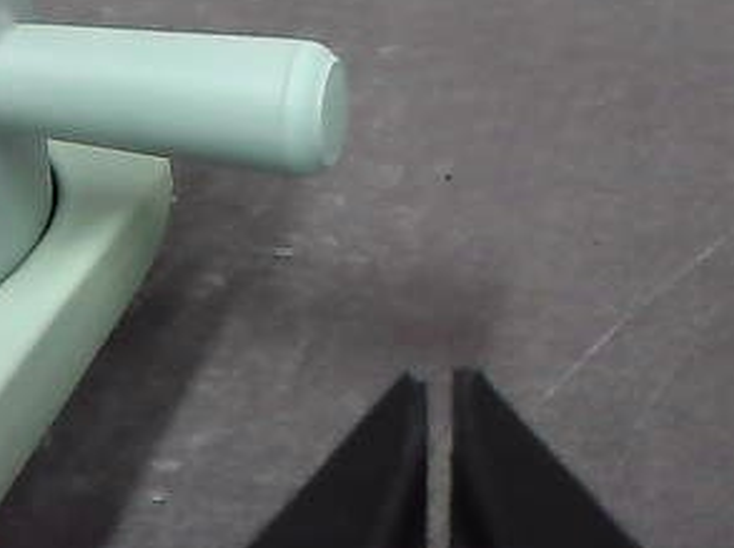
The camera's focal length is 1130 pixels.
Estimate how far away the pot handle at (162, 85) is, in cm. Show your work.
Real size ≈ 2.8 cm
Edges: (155, 152), (168, 32)
Apparent size = √((168 − 155)² + (152 − 32)²) = 121 px
Depth = focal length × real size ÷ apparent size = 1130 × 2.8 ÷ 121 = 26.1 cm
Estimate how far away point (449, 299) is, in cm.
37.7
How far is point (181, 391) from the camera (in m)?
0.33
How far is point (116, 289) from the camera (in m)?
0.31
